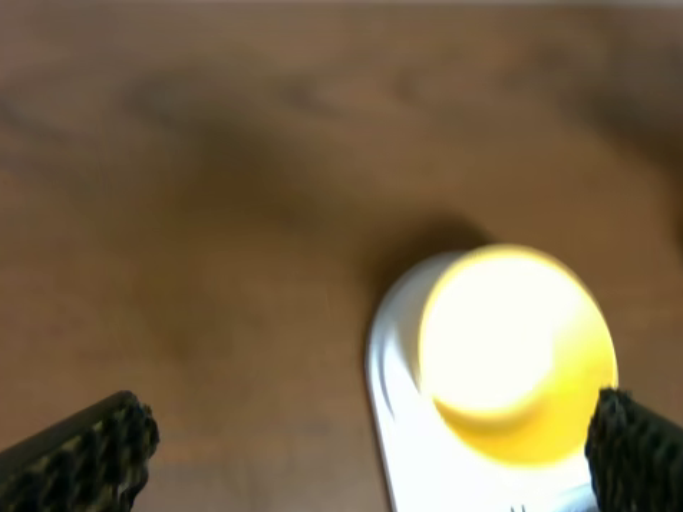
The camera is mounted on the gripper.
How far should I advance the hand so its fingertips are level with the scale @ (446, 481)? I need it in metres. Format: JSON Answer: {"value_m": 0.122}
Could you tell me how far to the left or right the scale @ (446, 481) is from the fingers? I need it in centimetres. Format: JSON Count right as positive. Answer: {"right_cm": 4.4}
